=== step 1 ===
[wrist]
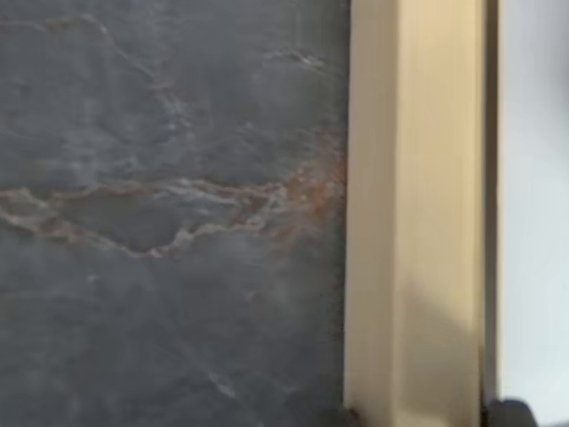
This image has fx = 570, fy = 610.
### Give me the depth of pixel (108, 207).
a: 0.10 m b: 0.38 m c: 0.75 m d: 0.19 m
a

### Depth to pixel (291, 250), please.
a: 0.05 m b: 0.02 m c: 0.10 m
c

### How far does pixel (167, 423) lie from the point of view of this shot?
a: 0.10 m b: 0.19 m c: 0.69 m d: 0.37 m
a

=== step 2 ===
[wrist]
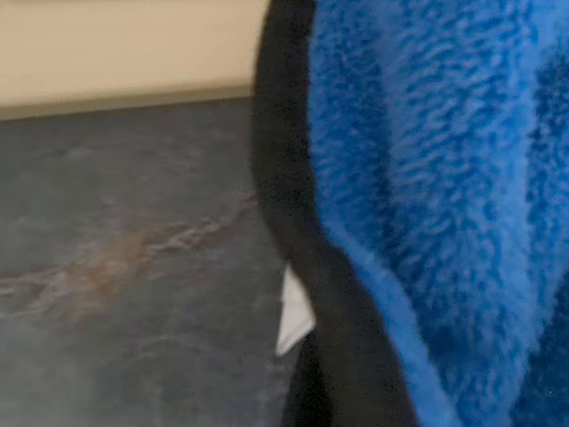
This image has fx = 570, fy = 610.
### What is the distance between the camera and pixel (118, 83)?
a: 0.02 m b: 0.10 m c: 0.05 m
b

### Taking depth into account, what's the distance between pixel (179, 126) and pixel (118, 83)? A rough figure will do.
0.02 m

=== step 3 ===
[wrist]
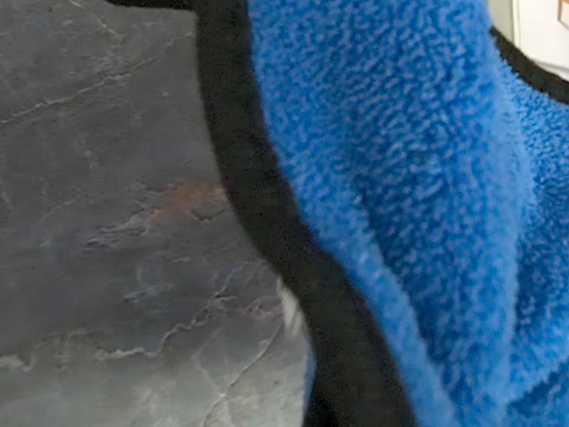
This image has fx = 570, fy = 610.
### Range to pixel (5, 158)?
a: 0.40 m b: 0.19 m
b

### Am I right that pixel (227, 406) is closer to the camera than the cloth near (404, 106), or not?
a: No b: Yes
a

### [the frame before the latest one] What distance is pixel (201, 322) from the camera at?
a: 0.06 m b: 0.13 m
b

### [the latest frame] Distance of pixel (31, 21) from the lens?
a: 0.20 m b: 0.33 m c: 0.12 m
a

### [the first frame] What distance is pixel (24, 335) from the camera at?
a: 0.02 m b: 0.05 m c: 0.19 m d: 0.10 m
d

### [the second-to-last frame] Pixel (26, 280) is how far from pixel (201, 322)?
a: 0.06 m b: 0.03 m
b

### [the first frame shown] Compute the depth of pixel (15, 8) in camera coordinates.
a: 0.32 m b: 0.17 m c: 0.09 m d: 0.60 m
c

